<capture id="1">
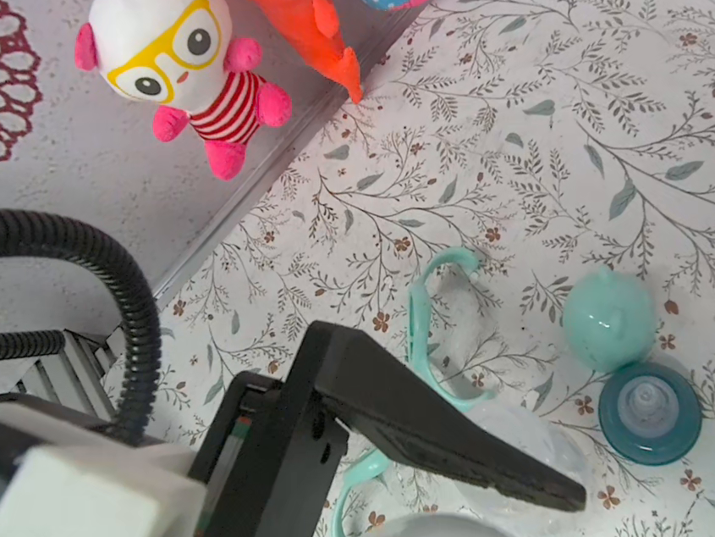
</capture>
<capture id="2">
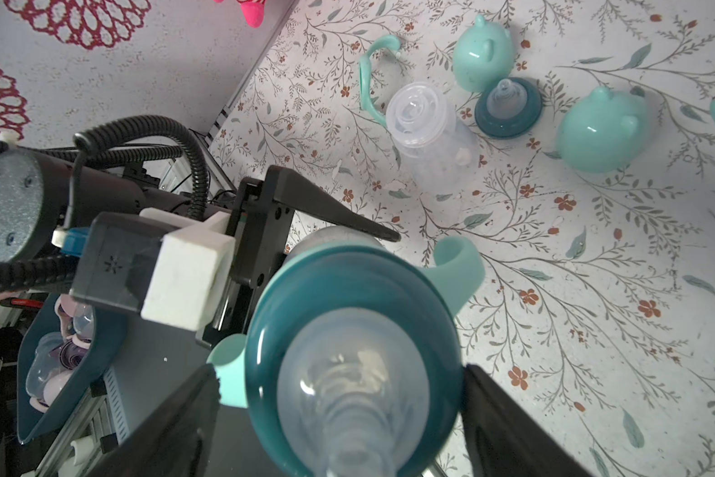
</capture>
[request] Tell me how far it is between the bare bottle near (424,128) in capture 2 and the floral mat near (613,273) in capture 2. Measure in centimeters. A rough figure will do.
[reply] Roughly 22 centimeters in a straight line.
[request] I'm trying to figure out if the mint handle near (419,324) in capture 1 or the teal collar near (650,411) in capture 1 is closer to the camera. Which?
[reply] The teal collar is closer to the camera.
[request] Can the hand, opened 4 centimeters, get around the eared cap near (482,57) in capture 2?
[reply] nope
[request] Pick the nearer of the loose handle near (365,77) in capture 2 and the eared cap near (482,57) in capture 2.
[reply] The eared cap is closer.
